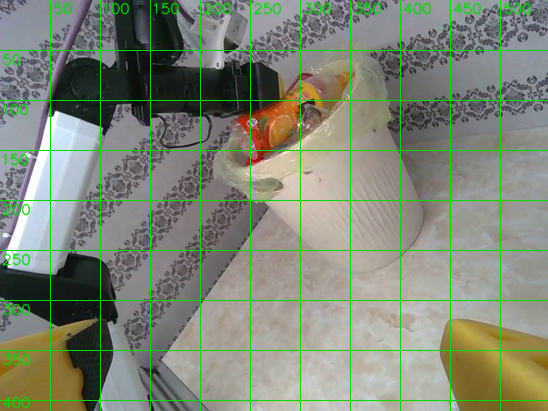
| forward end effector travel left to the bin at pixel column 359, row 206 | 0.392 m |
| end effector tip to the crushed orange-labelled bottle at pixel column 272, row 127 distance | 0.401 m |
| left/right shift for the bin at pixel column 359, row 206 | 0.131 m right |
